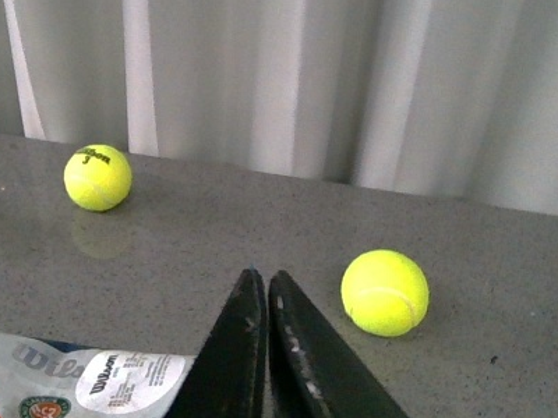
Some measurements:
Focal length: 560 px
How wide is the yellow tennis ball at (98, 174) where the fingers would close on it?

6.8 cm

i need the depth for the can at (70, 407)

28.5 cm

